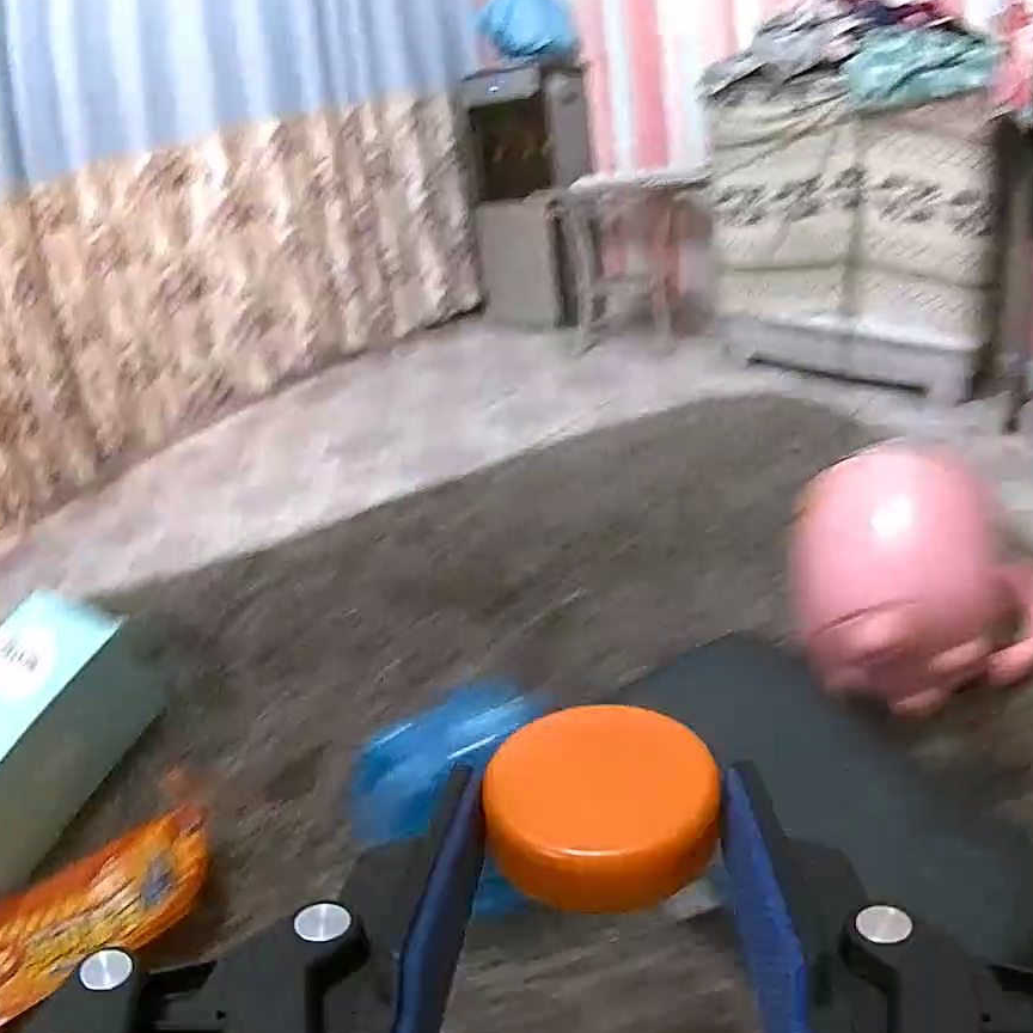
nearer of the orange lid and the small green box	the orange lid
point-to-point distance the small green box located at column 25, row 731–the orange lid located at column 603, row 801	8.8 in
the orange lid grasp width	1.4 in
